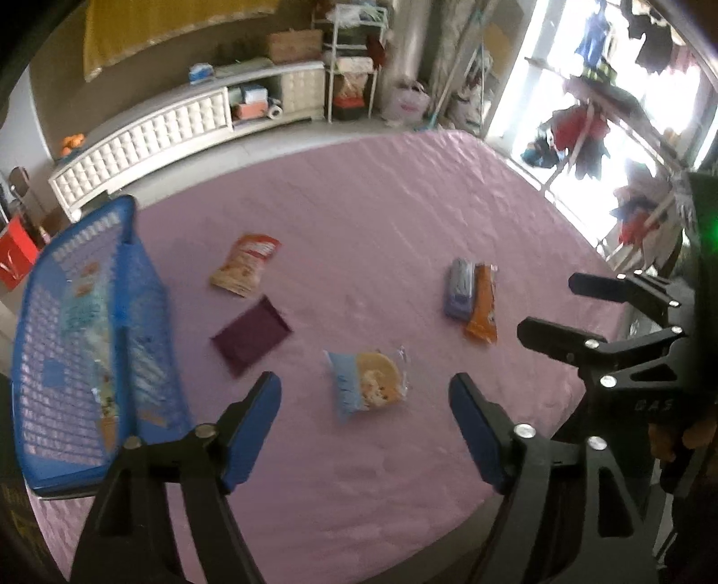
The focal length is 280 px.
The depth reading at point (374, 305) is 28.7 centimetres.
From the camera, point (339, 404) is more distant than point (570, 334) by 11.8 centimetres.
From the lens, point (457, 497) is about 18.9 centimetres away.
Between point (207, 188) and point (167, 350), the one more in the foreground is point (167, 350).
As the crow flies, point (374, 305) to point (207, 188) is 33.4 centimetres.
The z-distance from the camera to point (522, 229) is 38.6 centimetres.
